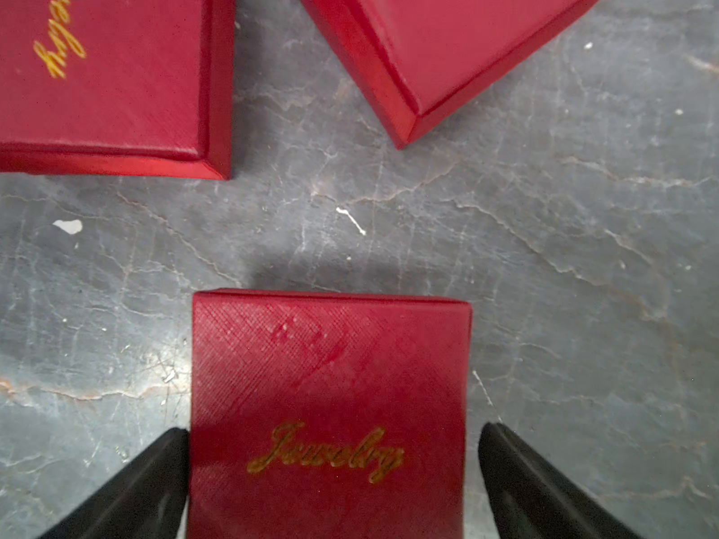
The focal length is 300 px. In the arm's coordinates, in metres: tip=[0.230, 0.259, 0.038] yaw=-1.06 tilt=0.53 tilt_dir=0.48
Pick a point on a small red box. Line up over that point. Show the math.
Small red box: at (329, 354)
Where the gripper would land: (338, 440)
Gap right in the image ≈ -0.002 m
Gap up in the image ≈ 0.027 m
Image right, in the arm's axes = (cos(yaw), sin(yaw)) = (cos(-1.06), sin(-1.06)) = (0.489, -0.872)
Image up, in the arm's axes = (-sin(yaw), cos(yaw)) = (0.872, 0.489)
Move = gap right × image right + gap up × image up = -0.002 × (0.489, -0.872) + 0.027 × (0.872, 0.489) = (0.023, 0.015) m
Goal = tip + move = (0.230, 0.259) + (0.023, 0.015) = (0.253, 0.274) m
Distance to move = √(0.023² + 0.015²) = 0.027 m
Lined up before moving (within 0.02 m)? 0.027 ≥ 0.02, so no
